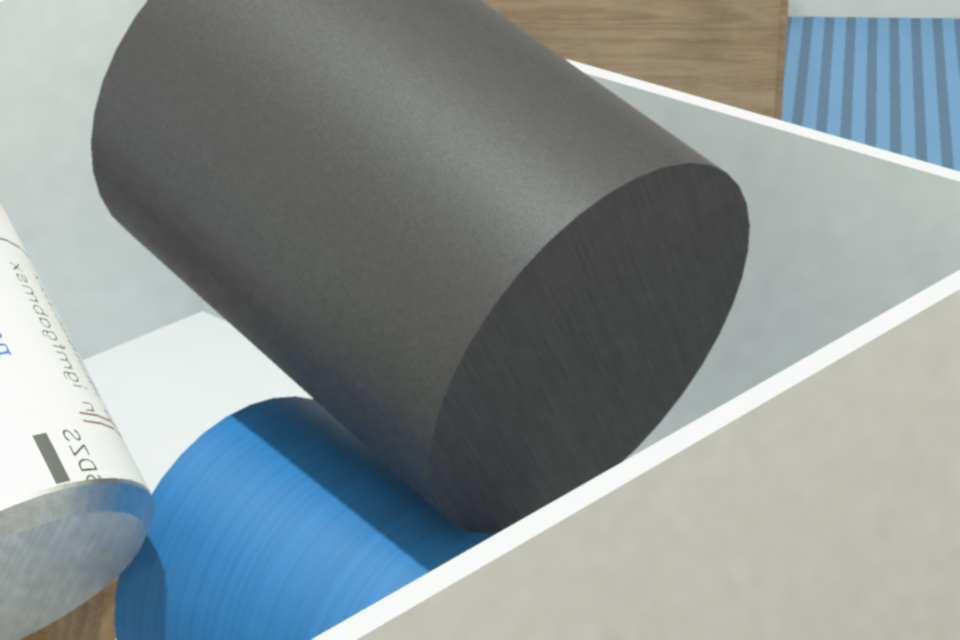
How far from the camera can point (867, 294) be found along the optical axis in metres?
0.483

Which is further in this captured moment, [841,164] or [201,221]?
[841,164]

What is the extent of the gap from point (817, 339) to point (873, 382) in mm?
107

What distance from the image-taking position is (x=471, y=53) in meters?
0.407

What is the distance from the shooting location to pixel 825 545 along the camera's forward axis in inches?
15.58

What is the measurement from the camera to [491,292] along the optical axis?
0.375m

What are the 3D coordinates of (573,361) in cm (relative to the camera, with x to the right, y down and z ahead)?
(1.8, 0.8, 40.6)

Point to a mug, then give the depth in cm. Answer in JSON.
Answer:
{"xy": [426, 231], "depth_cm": 38.4}

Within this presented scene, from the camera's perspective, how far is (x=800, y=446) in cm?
37.8

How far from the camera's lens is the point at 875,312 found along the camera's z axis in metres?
0.483

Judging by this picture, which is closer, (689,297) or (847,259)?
(689,297)

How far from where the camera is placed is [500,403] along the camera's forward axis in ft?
1.297

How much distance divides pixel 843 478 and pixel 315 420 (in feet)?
0.389

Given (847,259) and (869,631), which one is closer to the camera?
(869,631)

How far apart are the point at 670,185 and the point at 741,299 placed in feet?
0.399

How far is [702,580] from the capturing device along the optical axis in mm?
366

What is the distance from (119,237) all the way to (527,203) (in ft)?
0.924

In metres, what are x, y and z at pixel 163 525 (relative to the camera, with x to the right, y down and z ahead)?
(-0.065, 0.042, 0.432)
